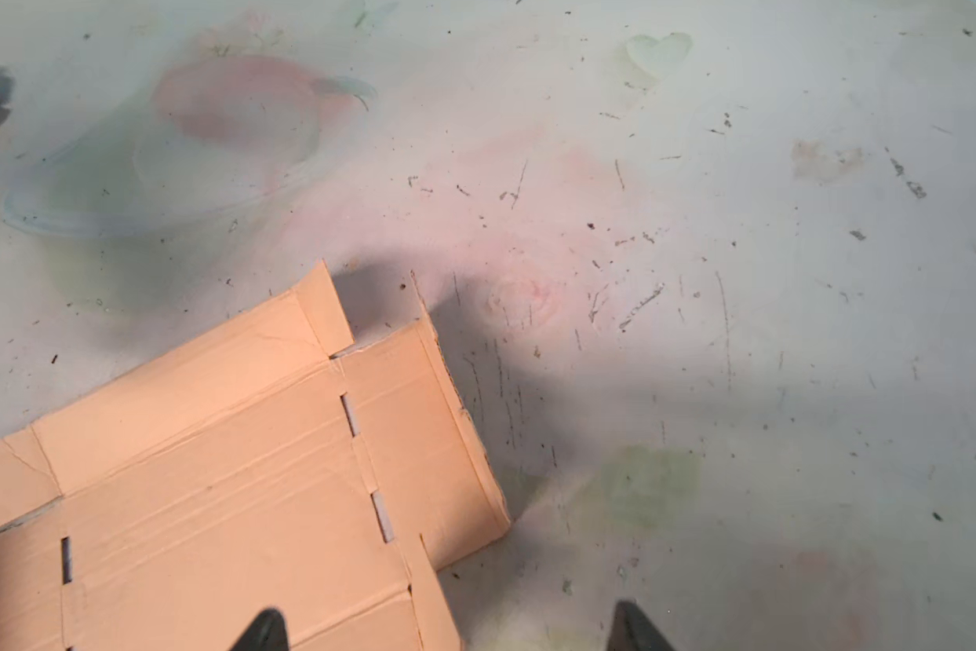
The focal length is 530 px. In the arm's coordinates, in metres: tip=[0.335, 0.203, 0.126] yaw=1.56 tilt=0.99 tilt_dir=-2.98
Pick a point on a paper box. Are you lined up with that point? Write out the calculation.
Paper box: pixel (265, 472)
Where the gripper would land if lowered vertically: (511, 634)
Gap right in the image ≈ -0.107 m
Gap up in the image ≈ 0.061 m
Image right, in the arm's axes = (cos(yaw), sin(yaw)) = (cos(1.56), sin(1.56)) = (0.011, 1.000)
Image up, in the arm's axes = (-sin(yaw), cos(yaw)) = (-1.000, 0.011)
Move = gap right × image right + gap up × image up = -0.107 × (0.011, 1.000) + 0.061 × (-1.000, 0.011) = (-0.062, -0.106) m
New position = tip + move = (0.335, 0.203) + (-0.062, -0.106) = (0.273, 0.097) m
Length of the move = √((-0.062)² + (-0.106)²) = 0.123 m
Lined up (within 0.02 m)? 0.123 ≥ 0.02, so no
